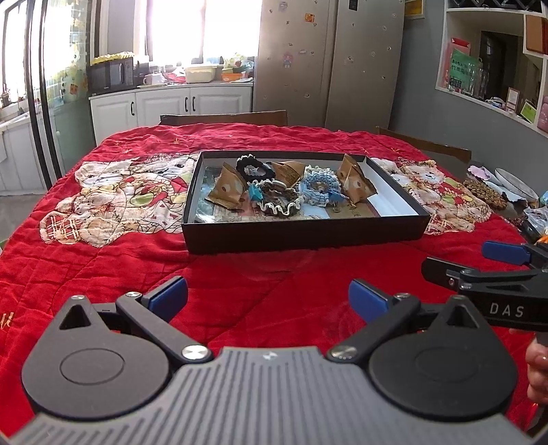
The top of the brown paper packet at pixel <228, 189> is 50 mm above the work surface.
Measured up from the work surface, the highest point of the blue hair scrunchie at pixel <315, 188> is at 32 mm.
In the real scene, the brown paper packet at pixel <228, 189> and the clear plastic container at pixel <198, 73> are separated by 1794 mm, point to point.
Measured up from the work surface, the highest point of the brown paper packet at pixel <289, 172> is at 43 mm.
